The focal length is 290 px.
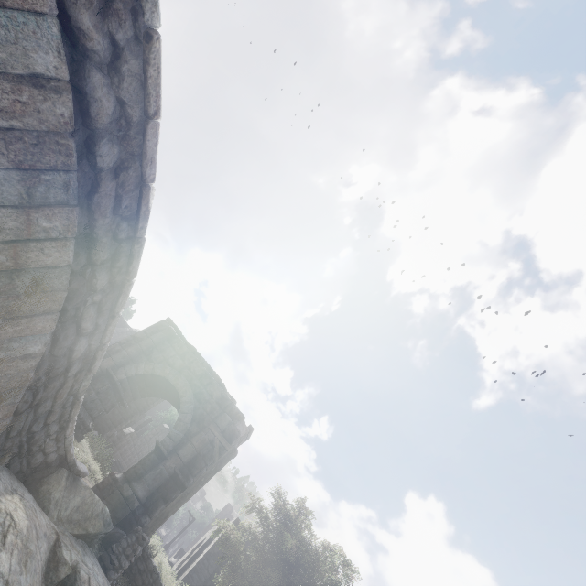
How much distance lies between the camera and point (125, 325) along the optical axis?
3644 cm

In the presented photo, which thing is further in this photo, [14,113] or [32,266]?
[32,266]

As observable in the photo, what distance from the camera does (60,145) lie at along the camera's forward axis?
2498 mm

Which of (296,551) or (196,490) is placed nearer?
(196,490)

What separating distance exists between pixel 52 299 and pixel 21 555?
4.20 metres

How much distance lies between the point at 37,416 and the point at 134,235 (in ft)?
12.4

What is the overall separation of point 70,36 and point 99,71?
0.26 metres

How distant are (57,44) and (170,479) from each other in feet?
45.0

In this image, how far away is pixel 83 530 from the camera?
263 inches

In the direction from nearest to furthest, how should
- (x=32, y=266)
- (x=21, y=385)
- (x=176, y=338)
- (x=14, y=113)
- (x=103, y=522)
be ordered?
(x=14, y=113) < (x=32, y=266) < (x=21, y=385) < (x=103, y=522) < (x=176, y=338)

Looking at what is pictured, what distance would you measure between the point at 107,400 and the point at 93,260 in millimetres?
13611

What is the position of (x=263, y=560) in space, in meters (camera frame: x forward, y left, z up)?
(17.16, 1.74, -15.68)

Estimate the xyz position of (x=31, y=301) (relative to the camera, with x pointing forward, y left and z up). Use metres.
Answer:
(3.31, 2.95, -0.10)

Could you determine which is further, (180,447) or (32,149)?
(180,447)

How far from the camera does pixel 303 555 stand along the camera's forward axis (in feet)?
54.5

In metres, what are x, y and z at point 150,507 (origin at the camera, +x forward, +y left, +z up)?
(10.98, 5.34, -8.05)

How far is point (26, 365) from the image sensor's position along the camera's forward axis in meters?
3.90

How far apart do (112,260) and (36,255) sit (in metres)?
0.82

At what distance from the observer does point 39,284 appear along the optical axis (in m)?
3.22

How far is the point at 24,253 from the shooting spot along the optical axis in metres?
2.89

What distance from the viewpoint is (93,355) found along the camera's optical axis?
4.82 metres

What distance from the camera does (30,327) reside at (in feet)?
11.6

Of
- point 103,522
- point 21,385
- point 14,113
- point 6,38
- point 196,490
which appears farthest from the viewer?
point 196,490
